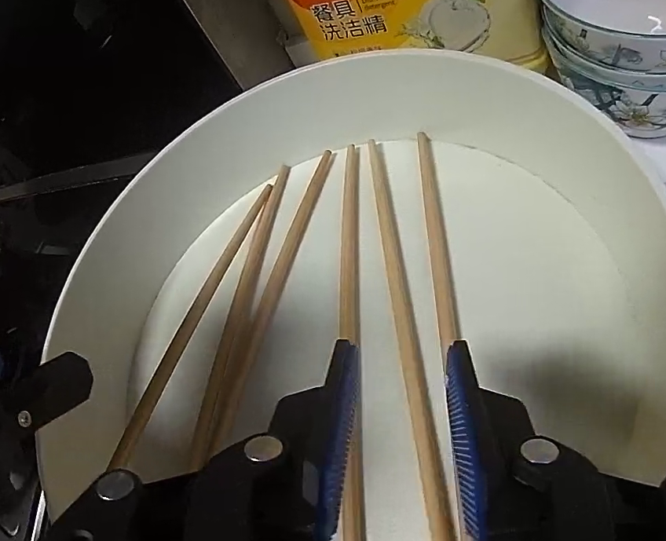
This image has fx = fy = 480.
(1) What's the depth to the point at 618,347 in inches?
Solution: 6.6 inches
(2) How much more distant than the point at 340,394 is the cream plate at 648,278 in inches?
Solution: 1.9 inches
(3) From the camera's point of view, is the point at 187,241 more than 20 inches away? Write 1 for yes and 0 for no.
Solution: 0
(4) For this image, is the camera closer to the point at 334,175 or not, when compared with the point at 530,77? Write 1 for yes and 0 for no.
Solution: 0
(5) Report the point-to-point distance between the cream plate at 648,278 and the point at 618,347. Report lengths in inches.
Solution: 1.3 inches
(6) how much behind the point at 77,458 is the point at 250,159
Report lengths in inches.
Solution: 3.1 inches
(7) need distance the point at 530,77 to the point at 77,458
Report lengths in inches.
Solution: 11.0 inches
